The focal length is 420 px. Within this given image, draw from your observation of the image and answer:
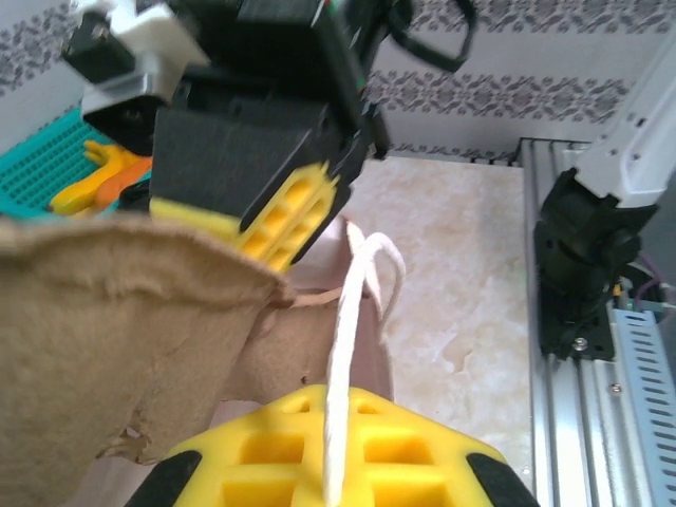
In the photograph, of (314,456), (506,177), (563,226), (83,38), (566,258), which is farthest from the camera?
(506,177)

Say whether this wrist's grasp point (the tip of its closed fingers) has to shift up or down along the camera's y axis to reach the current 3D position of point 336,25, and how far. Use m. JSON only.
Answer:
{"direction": "up", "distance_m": 0.096}

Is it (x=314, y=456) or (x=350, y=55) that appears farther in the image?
(x=350, y=55)

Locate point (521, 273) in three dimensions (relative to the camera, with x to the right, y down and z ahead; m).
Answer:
(0.234, 0.020, 0.509)

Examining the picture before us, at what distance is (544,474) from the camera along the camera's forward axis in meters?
0.356

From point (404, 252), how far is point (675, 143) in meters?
0.298

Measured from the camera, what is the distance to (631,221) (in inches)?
14.47

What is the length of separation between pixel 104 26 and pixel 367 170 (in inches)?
21.18

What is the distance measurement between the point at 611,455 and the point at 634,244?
0.627ft

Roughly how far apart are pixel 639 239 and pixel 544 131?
0.359 meters

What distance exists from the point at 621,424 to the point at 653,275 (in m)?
0.205

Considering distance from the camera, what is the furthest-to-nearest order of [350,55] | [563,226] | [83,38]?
[563,226], [83,38], [350,55]

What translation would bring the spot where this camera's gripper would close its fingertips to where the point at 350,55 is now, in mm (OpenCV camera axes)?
(5, -94, 30)

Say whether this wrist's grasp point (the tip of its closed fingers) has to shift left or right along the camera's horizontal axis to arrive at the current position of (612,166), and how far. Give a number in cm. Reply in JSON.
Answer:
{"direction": "right", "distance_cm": 24.1}

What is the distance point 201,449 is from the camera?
0.065m

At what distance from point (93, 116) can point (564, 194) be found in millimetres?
398

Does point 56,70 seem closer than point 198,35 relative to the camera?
No

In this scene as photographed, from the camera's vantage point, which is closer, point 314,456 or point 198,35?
point 314,456

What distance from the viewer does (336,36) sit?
11.2 centimetres

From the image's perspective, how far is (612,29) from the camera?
0.556 metres

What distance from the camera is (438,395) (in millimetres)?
413

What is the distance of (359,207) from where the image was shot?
0.618m

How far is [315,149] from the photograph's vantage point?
0.427ft

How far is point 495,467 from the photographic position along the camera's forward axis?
0.061m

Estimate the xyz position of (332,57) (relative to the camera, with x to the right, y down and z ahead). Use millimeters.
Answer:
(0, -55, 115)

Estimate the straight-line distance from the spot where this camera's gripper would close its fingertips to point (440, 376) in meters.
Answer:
0.362

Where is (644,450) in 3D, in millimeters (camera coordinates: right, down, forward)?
(276, 170, 362)
